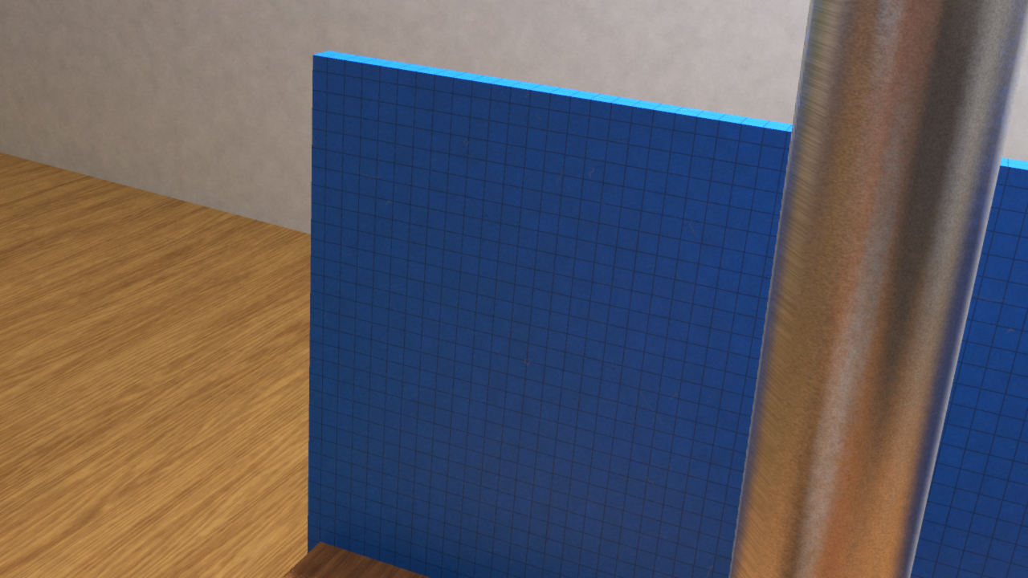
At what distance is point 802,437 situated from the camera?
43.7cm

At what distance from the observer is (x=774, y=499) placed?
1.493 ft

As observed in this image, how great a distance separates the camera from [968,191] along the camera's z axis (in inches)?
15.44

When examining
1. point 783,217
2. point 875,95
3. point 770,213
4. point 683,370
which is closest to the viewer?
point 875,95

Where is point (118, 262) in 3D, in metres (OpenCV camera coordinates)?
(-1.218, -0.080, 3.467)

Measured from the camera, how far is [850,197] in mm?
396

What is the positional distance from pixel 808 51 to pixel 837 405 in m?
0.132

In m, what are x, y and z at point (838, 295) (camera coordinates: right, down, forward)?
(0.118, 0.002, 0.409)

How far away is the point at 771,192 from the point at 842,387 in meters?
0.254

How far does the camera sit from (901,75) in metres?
0.375

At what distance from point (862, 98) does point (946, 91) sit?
2.7 centimetres

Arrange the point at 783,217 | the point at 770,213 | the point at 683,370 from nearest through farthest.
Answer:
the point at 783,217, the point at 770,213, the point at 683,370

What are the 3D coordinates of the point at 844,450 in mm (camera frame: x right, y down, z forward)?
(126, 62, 430)

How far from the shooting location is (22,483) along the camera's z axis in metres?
2.301

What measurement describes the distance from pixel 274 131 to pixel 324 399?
3.088 m

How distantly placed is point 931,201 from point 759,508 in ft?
0.489

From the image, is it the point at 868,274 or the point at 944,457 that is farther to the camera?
the point at 944,457

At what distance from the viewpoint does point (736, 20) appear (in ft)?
9.703

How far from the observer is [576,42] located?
10.452ft

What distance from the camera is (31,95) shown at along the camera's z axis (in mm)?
4284

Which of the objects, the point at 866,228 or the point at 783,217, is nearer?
the point at 866,228

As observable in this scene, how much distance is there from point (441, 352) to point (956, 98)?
18.26 inches

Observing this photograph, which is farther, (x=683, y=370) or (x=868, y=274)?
(x=683, y=370)
